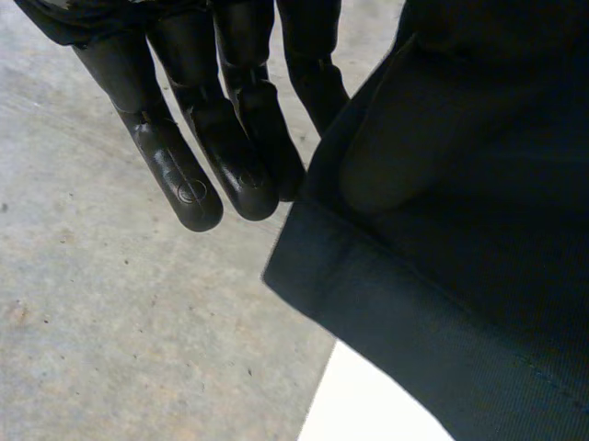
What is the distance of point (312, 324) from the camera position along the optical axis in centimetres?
52.3

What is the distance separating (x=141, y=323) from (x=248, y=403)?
0.604 feet

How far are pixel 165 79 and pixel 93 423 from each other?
0.48m

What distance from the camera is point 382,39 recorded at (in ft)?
1.95

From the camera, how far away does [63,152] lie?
490 millimetres

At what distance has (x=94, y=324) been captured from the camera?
0.47 metres

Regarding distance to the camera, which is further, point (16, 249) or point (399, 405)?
point (16, 249)

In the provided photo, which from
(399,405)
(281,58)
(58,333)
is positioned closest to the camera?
(399,405)

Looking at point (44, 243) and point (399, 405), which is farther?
point (44, 243)

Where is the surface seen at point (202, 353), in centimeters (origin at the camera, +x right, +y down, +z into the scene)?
(-12.8, 17.8, 49.4)

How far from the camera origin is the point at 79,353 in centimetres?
46.8

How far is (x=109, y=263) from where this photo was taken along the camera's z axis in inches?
19.11

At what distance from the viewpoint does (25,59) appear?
0.49 meters

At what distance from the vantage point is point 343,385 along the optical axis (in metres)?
0.44

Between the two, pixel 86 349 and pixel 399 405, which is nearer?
pixel 399 405

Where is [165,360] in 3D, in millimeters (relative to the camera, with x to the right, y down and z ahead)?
(-176, 185, 485)

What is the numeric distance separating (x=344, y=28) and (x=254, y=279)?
0.43m

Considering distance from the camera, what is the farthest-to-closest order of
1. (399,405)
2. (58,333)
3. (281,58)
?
(281,58)
(58,333)
(399,405)

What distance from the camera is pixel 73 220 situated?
483mm

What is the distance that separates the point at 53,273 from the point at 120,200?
0.13 m

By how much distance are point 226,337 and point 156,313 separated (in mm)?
100

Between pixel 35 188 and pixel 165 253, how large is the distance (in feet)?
0.62

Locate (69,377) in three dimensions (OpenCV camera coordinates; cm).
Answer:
(-29.2, 19.9, 46.3)
